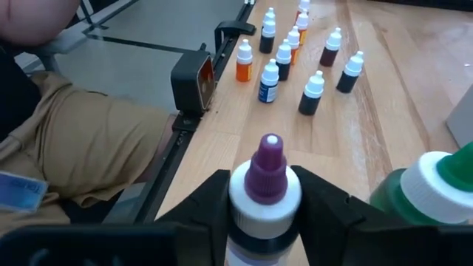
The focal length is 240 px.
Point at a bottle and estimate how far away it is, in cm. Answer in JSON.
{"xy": [270, 76], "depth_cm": 24.4}
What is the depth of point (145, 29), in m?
2.125
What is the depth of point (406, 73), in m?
0.320
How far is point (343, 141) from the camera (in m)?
0.233
